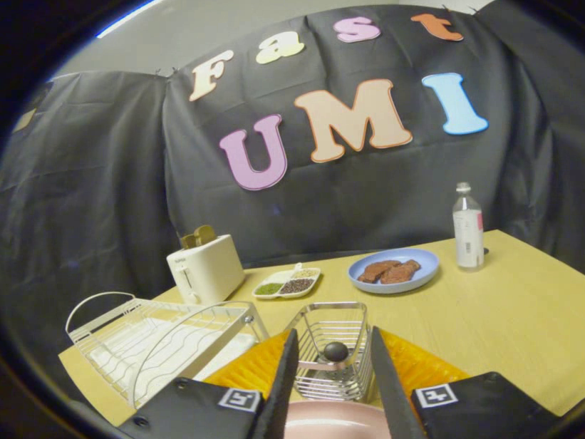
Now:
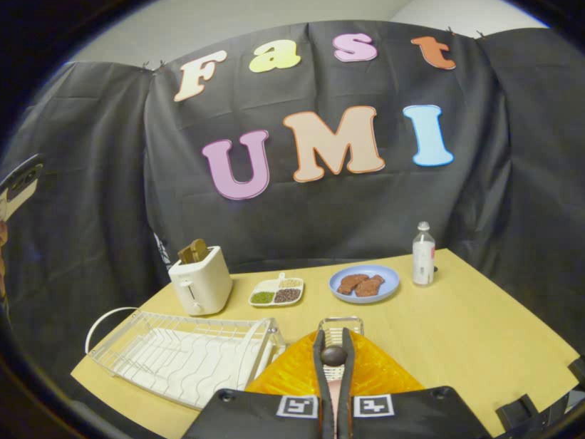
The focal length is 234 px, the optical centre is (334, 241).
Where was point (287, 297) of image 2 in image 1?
[296, 287]
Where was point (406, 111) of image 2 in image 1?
[425, 81]
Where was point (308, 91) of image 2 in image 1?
[317, 73]
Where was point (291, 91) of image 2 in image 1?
[300, 75]
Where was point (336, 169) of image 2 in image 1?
[358, 146]
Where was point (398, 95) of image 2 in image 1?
[413, 67]
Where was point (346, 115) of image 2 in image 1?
[360, 89]
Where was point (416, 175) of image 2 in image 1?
[449, 146]
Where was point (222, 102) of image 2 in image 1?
[234, 94]
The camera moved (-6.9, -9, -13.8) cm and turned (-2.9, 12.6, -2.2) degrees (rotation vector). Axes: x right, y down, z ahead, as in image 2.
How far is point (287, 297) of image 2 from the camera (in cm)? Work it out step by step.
Match in image 1: (296, 287)
Lens distortion: too large to triangulate
Estimated depth ≈ 63.5 cm
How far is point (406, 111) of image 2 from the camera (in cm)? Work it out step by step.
Match in image 1: (425, 81)
Lens distortion: too large to triangulate
Estimated depth ≈ 74.7 cm
